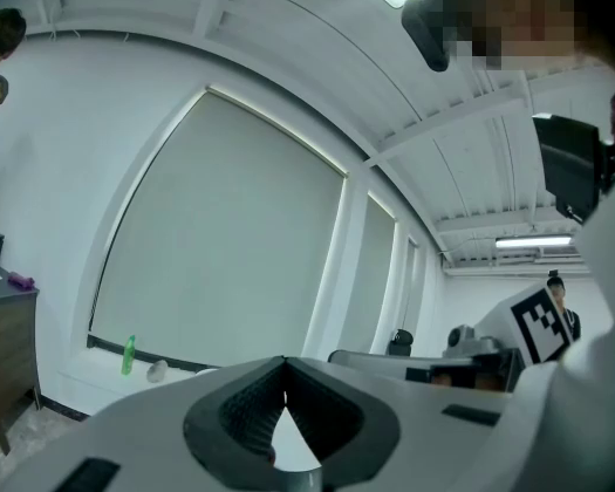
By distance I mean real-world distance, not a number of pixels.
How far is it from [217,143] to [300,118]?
0.820m

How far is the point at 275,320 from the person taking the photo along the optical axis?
127.2cm

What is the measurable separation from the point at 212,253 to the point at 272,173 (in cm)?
81.1

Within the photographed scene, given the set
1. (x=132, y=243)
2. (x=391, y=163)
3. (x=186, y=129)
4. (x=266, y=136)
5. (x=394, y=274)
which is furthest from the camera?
(x=394, y=274)

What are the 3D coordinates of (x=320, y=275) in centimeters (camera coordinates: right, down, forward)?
(11.8, 26.7, 157.9)

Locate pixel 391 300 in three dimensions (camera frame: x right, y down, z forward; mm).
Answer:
(1054, 647, 2049)

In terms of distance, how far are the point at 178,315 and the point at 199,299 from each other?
0.572 ft

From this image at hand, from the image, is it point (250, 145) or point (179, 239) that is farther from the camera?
point (250, 145)

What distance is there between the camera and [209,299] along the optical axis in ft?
3.311

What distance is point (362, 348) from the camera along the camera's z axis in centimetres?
180.6

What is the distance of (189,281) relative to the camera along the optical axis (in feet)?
3.129

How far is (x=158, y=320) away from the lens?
31.51 inches

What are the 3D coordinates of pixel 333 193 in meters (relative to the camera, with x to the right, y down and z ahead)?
(0.267, -0.534, 1.811)

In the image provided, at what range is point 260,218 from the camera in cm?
130.6

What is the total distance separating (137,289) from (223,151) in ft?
3.755

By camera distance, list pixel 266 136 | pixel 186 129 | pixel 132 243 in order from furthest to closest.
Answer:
pixel 266 136, pixel 186 129, pixel 132 243

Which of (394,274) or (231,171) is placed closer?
(231,171)

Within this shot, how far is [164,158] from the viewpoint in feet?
3.096

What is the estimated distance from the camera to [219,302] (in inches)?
41.22

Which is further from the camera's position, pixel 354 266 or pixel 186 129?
pixel 354 266

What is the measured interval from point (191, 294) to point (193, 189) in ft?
2.343

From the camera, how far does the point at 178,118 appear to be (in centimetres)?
99.8

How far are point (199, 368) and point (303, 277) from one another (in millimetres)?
1090
